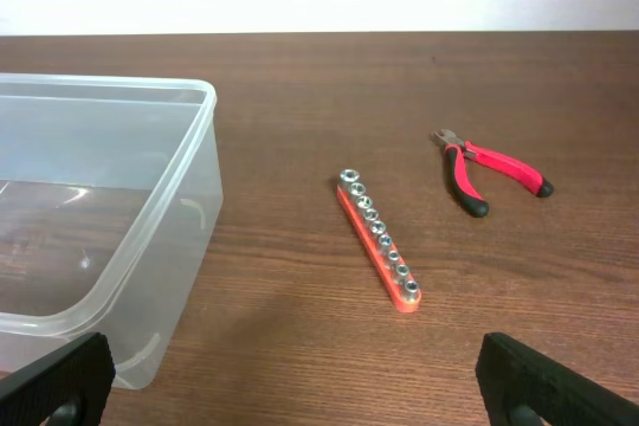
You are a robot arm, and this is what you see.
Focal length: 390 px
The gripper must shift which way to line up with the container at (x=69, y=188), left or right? left
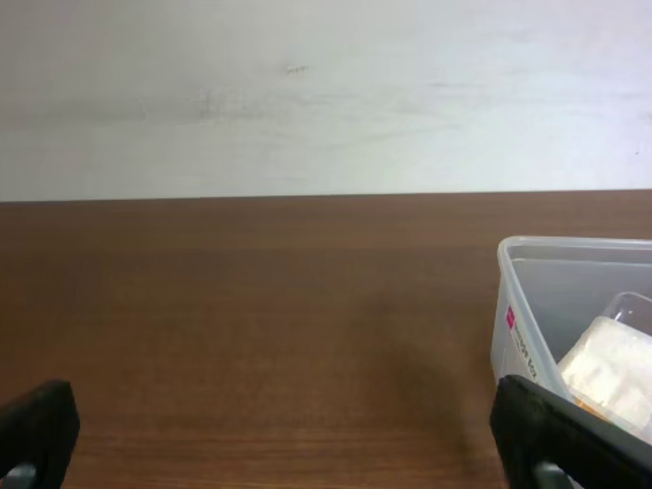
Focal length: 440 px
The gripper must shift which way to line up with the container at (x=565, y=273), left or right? right
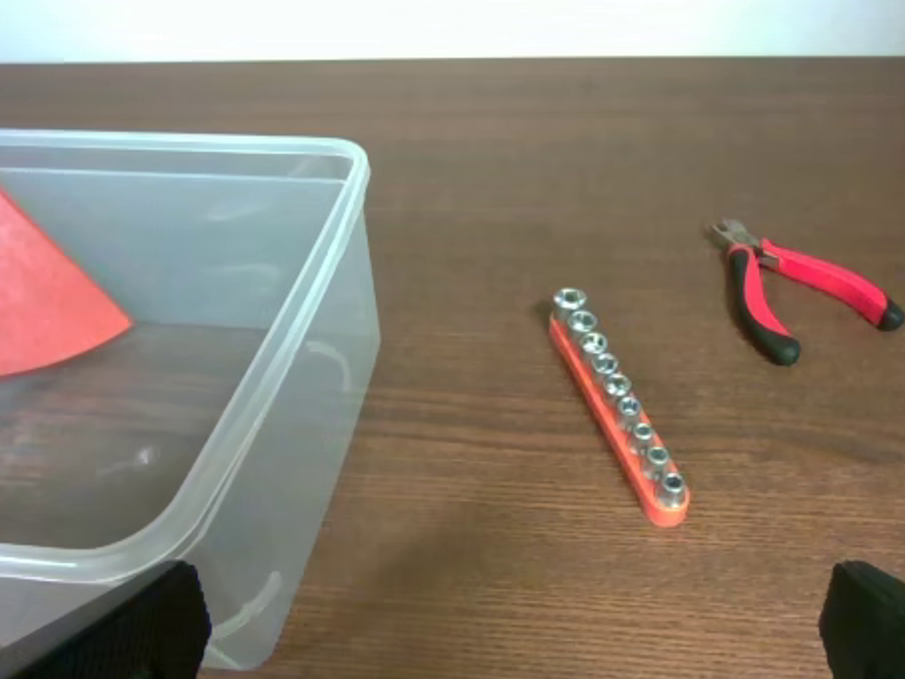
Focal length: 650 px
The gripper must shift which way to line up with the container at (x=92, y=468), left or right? left
